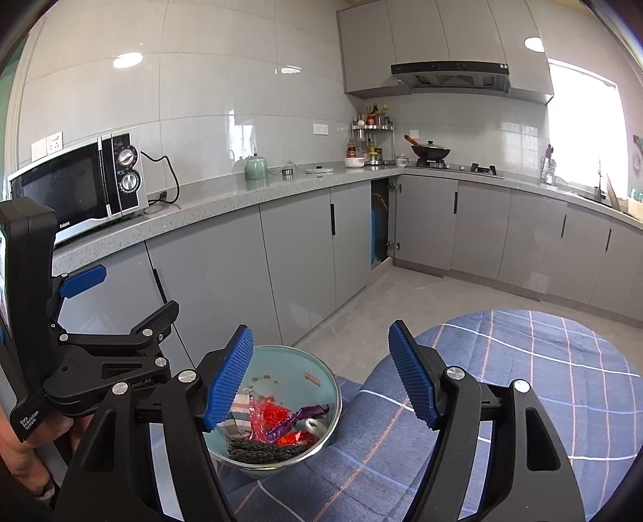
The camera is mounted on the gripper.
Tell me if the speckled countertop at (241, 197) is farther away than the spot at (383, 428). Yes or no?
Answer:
Yes.
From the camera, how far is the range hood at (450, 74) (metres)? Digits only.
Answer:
1.219
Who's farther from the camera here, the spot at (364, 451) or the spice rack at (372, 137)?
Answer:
spice rack at (372, 137)
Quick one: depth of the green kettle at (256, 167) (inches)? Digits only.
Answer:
50.3
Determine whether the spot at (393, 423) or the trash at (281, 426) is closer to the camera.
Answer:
spot at (393, 423)
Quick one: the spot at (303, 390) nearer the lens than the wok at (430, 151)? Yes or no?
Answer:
Yes.
